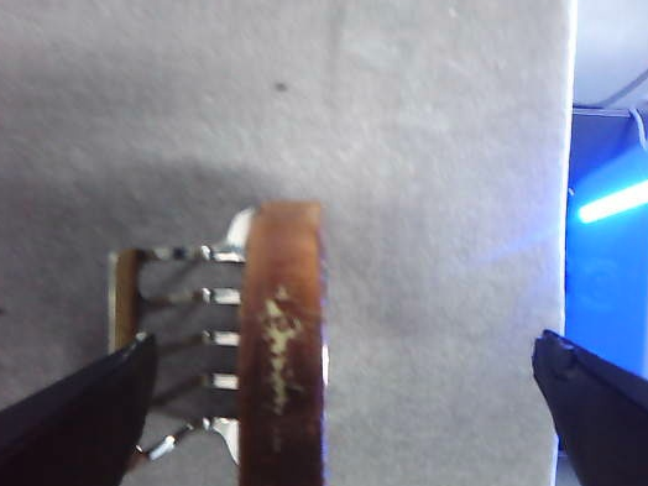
I need to know which is nearer the camera, point (298,421) or point (214,401). point (298,421)
How far back from the lens is point (413,449)? Use inches. 9.8 in
Give the depth of point (327,455) relative to the camera. Use inches. 10.0 in
Say the depth of point (259,481). Use inches. 4.5 in
Let me check the distance from point (298,421) to point (327,455). Use inches. 6.0 in
